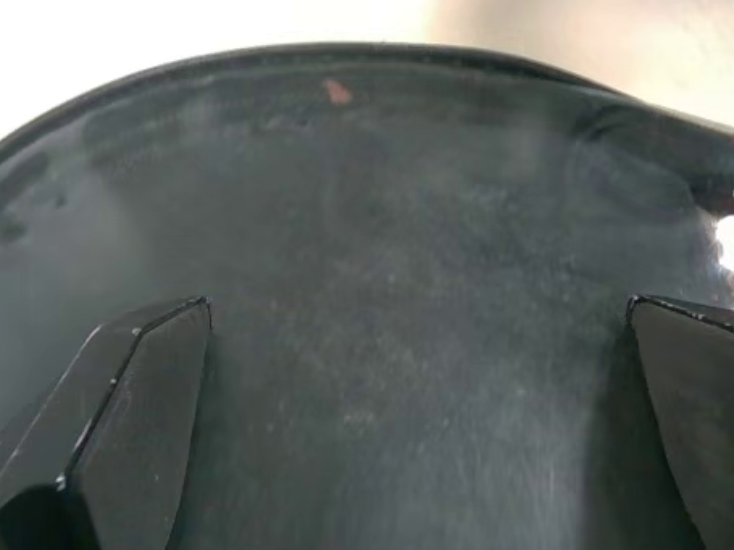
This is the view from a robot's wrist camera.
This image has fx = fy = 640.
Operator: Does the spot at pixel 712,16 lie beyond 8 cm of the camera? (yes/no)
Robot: yes
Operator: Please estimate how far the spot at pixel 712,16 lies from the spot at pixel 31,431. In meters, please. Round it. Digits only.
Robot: 0.17
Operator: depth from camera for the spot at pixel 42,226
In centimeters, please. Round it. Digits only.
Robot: 12
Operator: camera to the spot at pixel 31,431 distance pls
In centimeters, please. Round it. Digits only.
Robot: 6
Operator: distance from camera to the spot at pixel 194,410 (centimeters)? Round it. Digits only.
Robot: 10
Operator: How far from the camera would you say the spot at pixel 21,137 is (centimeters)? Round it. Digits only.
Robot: 13
